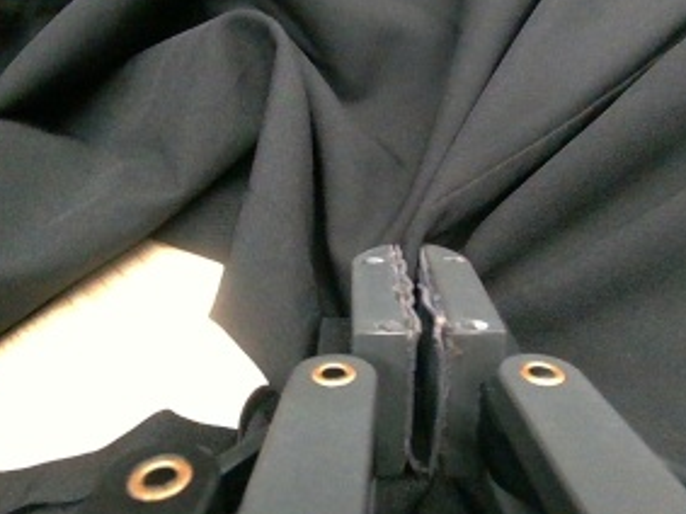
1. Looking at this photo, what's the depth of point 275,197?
6.1in.
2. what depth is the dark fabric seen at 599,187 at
5.5in.
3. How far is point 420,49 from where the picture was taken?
7.1in.
